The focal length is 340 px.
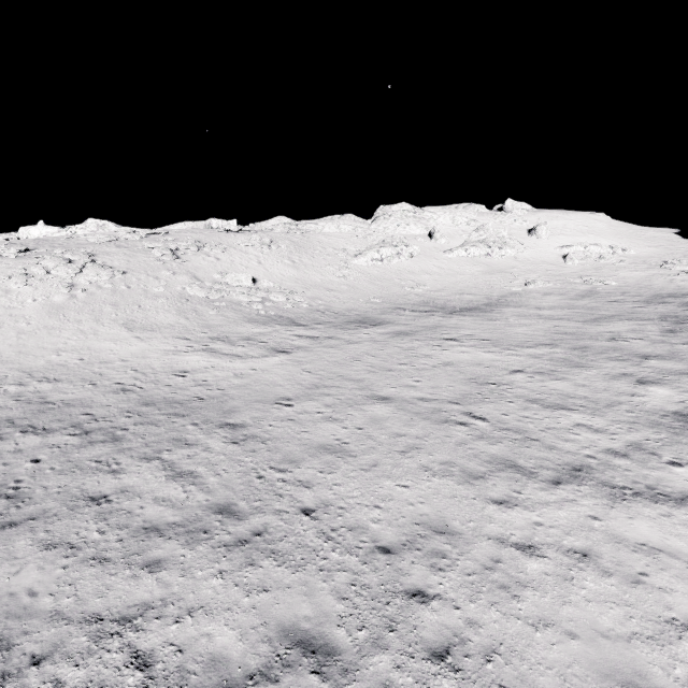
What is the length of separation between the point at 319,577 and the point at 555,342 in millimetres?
21790

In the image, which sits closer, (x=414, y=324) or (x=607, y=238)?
(x=414, y=324)

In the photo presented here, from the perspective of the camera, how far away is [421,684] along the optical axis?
5891 millimetres

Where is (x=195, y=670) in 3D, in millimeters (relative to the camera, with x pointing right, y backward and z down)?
(-2539, -5867, 5565)

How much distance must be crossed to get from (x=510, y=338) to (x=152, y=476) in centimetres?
2241

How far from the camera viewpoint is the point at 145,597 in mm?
6938

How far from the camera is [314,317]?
29.1m

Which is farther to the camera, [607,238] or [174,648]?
[607,238]

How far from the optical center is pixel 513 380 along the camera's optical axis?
17.7 meters

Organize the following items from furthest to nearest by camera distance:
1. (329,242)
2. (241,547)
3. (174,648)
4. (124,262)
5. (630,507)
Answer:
1. (329,242)
2. (124,262)
3. (630,507)
4. (241,547)
5. (174,648)

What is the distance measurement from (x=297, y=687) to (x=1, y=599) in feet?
20.2

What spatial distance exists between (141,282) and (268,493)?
26900 mm

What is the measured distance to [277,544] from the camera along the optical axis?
8.25 m

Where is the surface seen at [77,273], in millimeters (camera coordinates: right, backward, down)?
(-22696, -29344, -6006)

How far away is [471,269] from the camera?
160 feet

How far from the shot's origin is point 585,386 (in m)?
17.1

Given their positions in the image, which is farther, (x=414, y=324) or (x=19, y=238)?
(x=19, y=238)

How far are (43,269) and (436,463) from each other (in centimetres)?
3434

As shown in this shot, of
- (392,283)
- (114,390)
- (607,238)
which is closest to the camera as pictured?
(114,390)

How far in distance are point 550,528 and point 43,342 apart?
27021 millimetres

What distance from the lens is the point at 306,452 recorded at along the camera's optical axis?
1171 cm

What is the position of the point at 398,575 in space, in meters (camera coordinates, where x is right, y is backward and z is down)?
(1.22, -7.72, 5.20)

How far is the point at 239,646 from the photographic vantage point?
20.5ft
